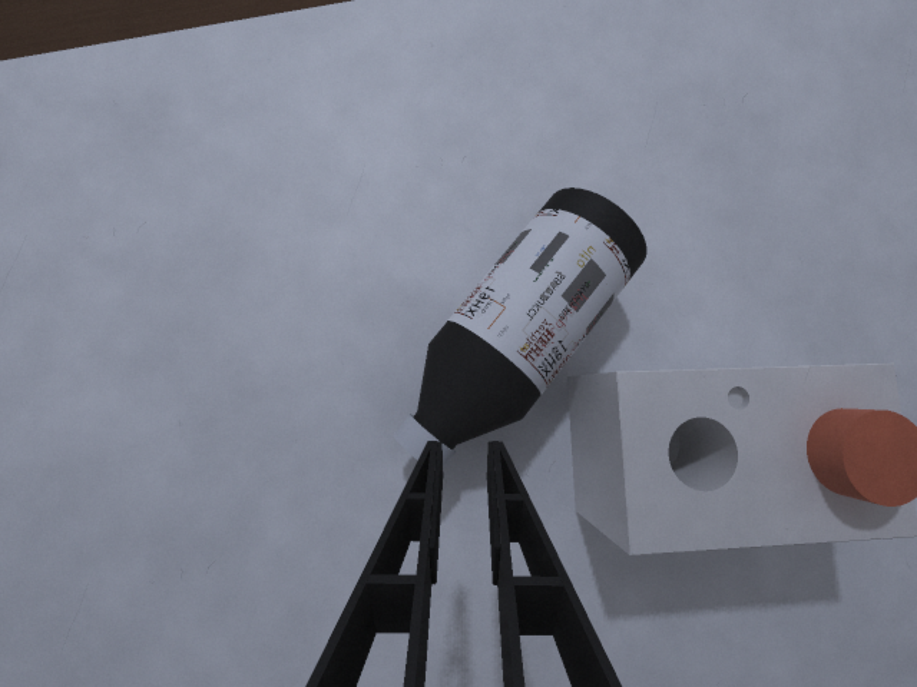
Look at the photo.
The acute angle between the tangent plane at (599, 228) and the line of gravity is 87 degrees.
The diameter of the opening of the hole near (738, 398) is 1.0 centimeters.
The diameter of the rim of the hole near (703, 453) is 3.2 centimeters.
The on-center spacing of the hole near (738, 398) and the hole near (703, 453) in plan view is 3.0 centimeters.
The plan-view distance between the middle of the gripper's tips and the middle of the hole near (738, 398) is 12.7 centimeters.
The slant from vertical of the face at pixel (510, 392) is 62 degrees.
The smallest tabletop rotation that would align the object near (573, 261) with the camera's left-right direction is 51 degrees.
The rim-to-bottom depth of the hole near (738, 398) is 0.4 centimeters.
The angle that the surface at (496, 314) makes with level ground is 26 degrees.
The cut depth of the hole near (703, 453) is 4.3 centimeters.
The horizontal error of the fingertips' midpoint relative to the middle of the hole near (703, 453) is 10.8 centimeters.
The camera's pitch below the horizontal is 82 degrees.
